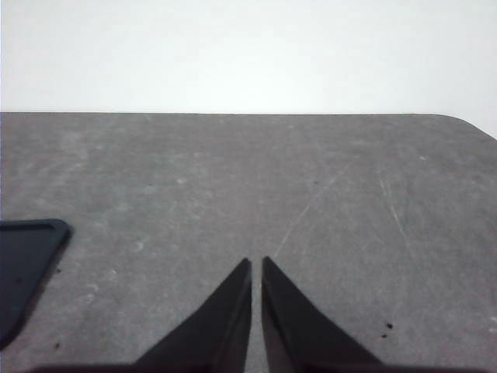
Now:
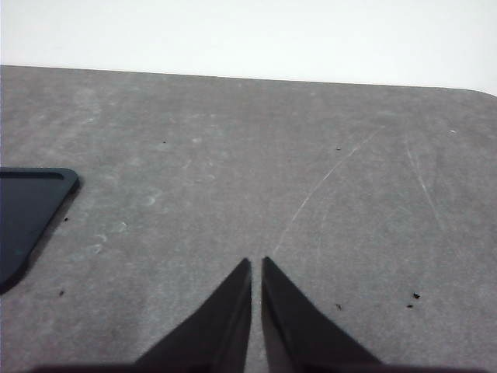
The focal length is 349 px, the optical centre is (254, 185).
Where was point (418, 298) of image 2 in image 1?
[391, 327]
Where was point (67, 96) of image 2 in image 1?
[54, 142]
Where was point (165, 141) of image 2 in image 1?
[151, 184]
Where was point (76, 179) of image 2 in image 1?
[66, 228]
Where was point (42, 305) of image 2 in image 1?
[40, 359]
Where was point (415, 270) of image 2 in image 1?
[388, 300]
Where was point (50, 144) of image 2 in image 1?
[39, 193]
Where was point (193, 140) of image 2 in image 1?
[178, 180]
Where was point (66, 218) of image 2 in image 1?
[58, 270]
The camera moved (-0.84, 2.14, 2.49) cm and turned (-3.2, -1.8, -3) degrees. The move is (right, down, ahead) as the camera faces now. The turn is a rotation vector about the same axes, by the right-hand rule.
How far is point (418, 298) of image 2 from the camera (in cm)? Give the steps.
Match in image 1: (391, 327)
Lens distortion: small
Corrected for the turn = (391, 327) rotated by (3.2, 1.8, 3) degrees = (394, 313)
Parallax in x = 394 - 418 = -24 px
Pixels from centre = 394 - 254 = 140 px
Depth = (focal length · move right - pixels from centre · move ahead) / parallax = (349 · (-0.84) - 140 · 2.49) / (-24) = (-293.16 - 348.6) / (-24) = -641.76 / (-24) = 26.7 cm
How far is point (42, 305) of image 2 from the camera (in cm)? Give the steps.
Match in image 1: (40, 359)
Lens distortion: small
Corrected for the turn = (40, 359) rotated by (3.2, 1.8, 3) degrees = (52, 322)
Parallax in y = 322 - 305 = 17 px
Pixels from centre = 322 - 185 = 137 px
Depth = (focal length · move down - pixels from centre · move ahead) / parallax = (349 · 2.14 - 137 · 2.49) / 17 = (746.86 - 341.13) / 17 = 405.73 / 17 = 23.9 cm
